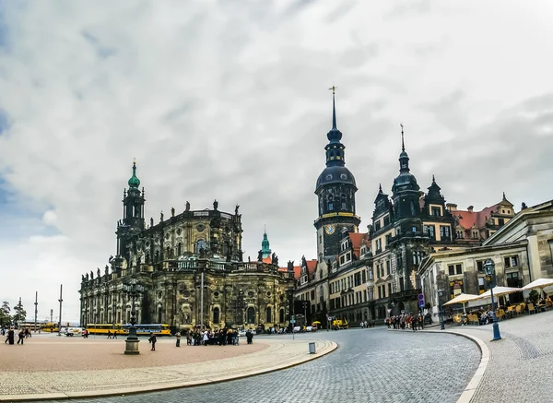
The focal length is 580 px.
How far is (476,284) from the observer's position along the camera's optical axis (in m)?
51.4

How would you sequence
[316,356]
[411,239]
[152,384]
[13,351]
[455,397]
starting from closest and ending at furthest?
[455,397]
[152,384]
[316,356]
[13,351]
[411,239]

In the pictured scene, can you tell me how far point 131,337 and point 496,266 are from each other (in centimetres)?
3099

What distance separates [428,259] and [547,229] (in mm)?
14452

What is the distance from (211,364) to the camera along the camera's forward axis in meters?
26.4

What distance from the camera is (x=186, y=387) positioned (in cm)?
1800

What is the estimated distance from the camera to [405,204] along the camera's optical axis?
72.9m

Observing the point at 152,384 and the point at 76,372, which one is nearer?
the point at 152,384

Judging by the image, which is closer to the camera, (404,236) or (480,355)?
(480,355)

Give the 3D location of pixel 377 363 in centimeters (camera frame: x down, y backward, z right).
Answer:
(605, -2150, 376)

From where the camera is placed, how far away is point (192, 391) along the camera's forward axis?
56.2 ft

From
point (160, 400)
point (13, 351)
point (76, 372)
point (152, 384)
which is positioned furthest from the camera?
point (13, 351)

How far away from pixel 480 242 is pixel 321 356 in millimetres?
50615

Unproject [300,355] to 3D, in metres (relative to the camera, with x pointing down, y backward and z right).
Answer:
(7.94, -29.77, 1.26)

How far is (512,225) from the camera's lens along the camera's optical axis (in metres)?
50.6

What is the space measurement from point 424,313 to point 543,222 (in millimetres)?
17916

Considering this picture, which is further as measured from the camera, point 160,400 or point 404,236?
point 404,236

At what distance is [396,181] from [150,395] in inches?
2529

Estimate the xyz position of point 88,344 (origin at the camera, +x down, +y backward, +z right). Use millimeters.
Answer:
(12606, -50906, -16550)

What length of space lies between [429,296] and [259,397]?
4798 centimetres

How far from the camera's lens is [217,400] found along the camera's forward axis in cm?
1498

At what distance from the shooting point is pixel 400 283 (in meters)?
72.4

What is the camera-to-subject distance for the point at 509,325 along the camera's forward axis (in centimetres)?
3134
